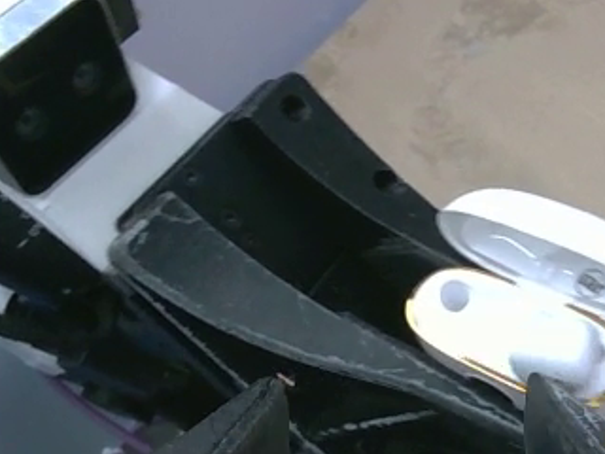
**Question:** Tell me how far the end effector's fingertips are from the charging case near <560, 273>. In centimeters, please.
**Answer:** 4.6 centimeters

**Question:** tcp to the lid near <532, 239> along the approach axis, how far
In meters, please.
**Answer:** 0.032 meters

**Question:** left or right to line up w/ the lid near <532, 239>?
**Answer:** right

